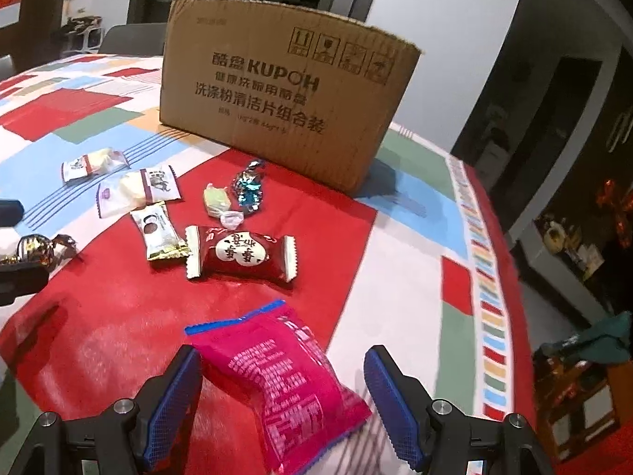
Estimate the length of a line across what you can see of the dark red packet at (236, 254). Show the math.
Actual span ≈ 6.2 cm
Opposite edges: (191, 252), (296, 258)
Span in pixels = sqrt((296 - 191)^2 + (258 - 252)^2) = 105 px
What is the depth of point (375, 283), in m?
0.191
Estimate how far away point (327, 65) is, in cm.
17.9
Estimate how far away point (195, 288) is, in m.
0.154
